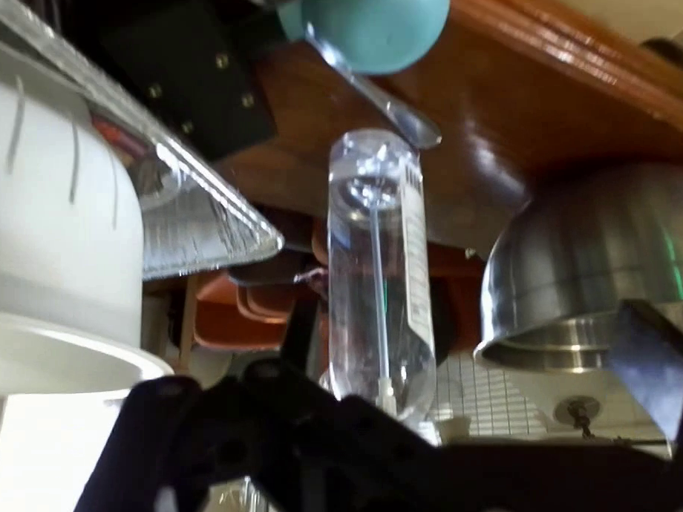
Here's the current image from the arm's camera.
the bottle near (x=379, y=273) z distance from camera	34.1 cm
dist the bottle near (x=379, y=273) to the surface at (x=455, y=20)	15.2 cm
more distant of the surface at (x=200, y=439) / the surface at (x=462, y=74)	the surface at (x=462, y=74)
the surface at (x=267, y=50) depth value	28.9 cm
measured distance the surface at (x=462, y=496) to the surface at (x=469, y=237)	50.2 cm
